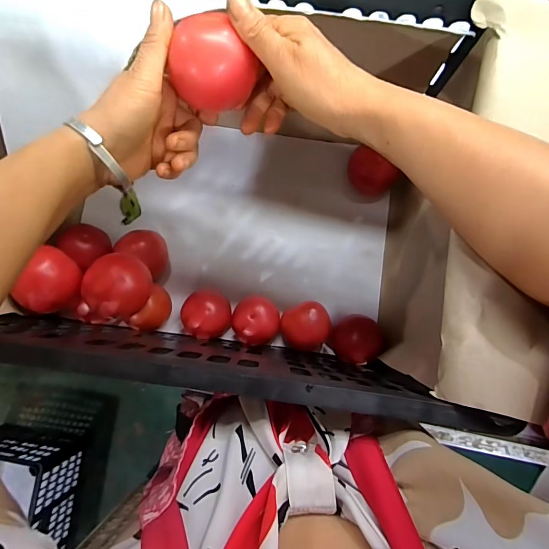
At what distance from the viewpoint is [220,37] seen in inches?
10.35

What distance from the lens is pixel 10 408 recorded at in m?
1.357

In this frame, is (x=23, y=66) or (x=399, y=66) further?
(x=399, y=66)

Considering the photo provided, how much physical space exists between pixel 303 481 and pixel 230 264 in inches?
13.28

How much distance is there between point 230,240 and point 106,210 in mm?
178

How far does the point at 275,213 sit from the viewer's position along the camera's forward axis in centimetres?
54.1

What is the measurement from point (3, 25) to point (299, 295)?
1.345ft

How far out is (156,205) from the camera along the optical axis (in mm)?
536

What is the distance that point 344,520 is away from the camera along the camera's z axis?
234 millimetres

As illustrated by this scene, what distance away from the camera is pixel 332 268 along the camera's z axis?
531mm

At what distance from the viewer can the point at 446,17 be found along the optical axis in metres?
0.318

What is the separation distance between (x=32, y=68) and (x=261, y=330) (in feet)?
1.130

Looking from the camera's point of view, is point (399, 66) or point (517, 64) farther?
point (399, 66)

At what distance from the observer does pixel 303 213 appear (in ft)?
1.779

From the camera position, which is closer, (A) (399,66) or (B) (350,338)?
(A) (399,66)

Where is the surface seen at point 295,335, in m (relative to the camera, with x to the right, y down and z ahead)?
(0.026, 0.075, 0.467)

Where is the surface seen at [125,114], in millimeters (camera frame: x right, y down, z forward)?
(-100, -107, 253)

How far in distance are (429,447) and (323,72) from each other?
0.249m

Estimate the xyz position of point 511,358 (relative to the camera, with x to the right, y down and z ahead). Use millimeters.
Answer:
(157, 55, 249)

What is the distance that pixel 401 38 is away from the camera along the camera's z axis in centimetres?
33.7

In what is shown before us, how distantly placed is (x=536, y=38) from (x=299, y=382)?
30.9cm

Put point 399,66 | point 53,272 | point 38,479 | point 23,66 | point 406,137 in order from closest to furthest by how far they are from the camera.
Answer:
point 406,137, point 23,66, point 399,66, point 53,272, point 38,479

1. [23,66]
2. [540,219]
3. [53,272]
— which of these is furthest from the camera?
[53,272]
